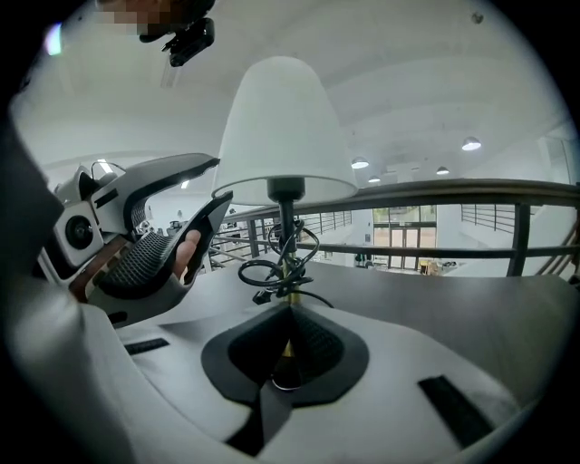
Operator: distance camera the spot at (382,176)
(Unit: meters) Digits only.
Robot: 4.49
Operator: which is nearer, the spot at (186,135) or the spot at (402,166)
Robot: spot at (186,135)
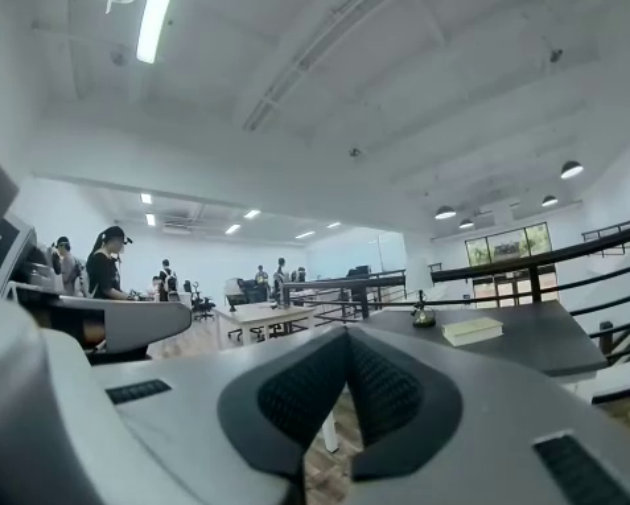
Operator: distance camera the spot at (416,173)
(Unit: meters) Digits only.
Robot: 4.06
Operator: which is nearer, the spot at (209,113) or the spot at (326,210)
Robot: spot at (209,113)
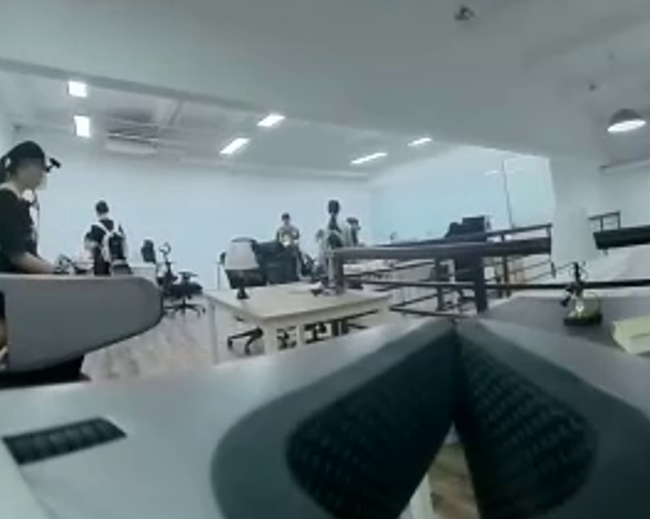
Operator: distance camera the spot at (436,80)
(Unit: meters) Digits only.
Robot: 3.34
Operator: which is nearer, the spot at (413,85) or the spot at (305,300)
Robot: spot at (305,300)
